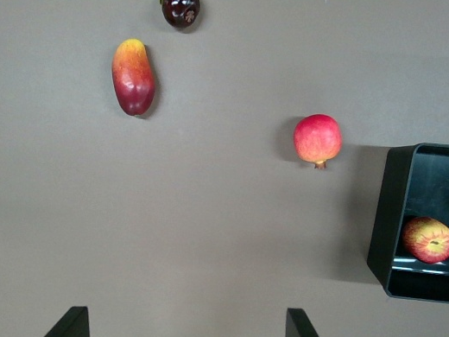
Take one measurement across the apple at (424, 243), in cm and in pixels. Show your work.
Actual size ≈ 6.9 cm
Edges: (415, 257), (441, 222)
Size in pixels = √((441 − 415)² + (257 − 222)²) = 44 px
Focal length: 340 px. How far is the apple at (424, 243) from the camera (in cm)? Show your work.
Depth = focal length × actual size ÷ size in pixels = 340 × 6.9 ÷ 44 = 53.3 cm
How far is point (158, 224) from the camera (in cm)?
63.4
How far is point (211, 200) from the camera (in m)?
0.618
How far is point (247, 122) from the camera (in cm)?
58.7
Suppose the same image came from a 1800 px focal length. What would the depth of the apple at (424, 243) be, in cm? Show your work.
Depth = focal length × actual size ÷ size in pixels = 1800 × 6.9 ÷ 44 = 282.3 cm
